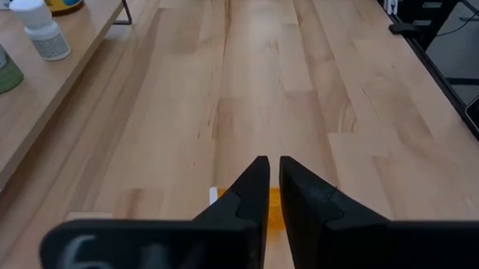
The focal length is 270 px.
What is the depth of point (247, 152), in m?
0.321
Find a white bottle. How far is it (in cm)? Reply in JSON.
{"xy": [28, 7], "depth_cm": 29.7}
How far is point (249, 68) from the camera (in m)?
0.428
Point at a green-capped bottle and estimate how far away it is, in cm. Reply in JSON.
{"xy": [4, 73], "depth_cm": 29.2}
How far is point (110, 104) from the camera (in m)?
0.358
